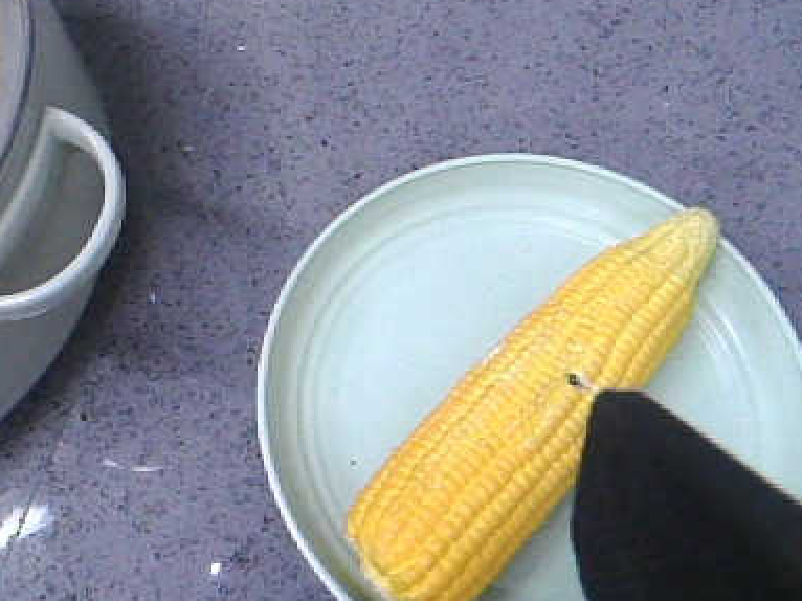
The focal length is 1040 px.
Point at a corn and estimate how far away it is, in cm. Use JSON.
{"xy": [488, 465], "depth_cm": 34.2}
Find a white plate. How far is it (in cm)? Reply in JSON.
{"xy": [434, 266], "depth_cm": 41.5}
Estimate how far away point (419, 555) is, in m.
0.334
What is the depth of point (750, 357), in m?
0.381
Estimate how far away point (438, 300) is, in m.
0.412
